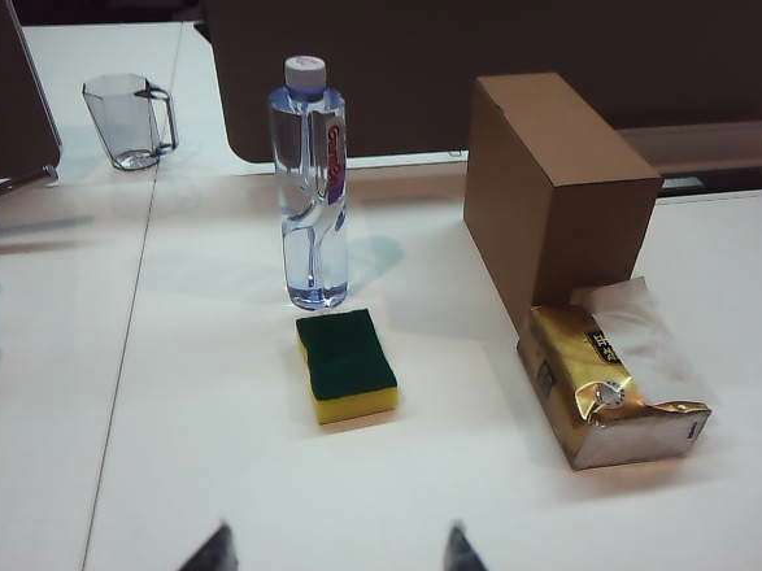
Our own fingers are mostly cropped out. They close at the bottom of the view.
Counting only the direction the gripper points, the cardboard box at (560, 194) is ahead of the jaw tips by thirty-eight centimetres.
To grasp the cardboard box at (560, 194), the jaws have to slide right.
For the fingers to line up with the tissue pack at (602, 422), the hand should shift sixteen centimetres right.
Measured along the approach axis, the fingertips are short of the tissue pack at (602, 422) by twenty-eight centimetres.
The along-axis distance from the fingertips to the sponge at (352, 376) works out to thirty-four centimetres.
